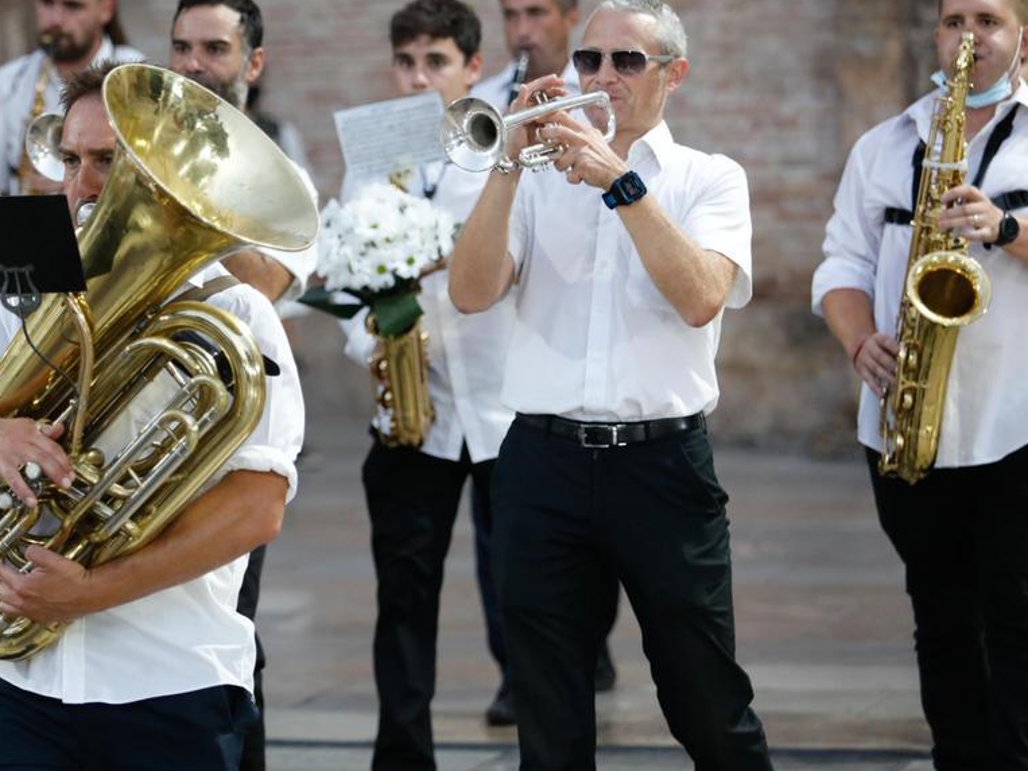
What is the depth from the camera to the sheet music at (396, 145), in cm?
1240.8
